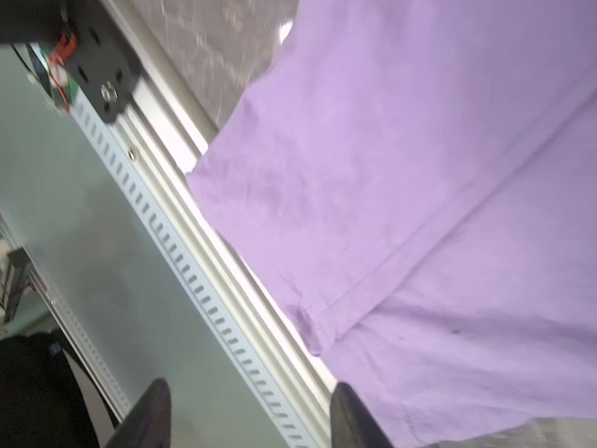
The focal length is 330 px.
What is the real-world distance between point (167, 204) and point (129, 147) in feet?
0.188

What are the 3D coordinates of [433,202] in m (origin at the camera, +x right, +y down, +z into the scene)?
(0.066, -0.011, 0.182)

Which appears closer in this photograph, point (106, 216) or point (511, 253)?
point (511, 253)

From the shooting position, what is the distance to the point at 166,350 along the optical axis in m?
0.381

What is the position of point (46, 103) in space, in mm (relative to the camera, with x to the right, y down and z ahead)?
(-265, -119, 312)

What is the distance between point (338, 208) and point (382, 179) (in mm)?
31

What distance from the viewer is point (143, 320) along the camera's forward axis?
1.254ft

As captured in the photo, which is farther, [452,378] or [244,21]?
[452,378]

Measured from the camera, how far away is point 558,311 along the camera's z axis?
17.7 cm

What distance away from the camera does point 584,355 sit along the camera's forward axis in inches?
7.09

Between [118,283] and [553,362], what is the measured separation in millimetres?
391

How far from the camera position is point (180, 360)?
1.222 ft

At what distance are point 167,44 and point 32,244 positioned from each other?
45.4cm

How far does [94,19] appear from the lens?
8.99 inches

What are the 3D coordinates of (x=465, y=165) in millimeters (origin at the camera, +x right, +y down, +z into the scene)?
(76, -26, 170)

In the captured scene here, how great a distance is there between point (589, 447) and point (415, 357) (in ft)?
0.270

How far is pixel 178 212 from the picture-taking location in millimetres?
277

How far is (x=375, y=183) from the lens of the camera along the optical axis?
19.2cm

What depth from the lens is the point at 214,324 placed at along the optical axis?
1.021 ft

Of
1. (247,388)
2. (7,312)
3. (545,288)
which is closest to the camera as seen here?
(545,288)

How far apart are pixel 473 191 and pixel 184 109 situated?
0.186 m

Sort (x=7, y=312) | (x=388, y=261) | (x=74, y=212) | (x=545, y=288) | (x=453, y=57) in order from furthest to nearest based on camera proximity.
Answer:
(x=7, y=312)
(x=74, y=212)
(x=388, y=261)
(x=545, y=288)
(x=453, y=57)

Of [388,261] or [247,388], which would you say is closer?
[388,261]
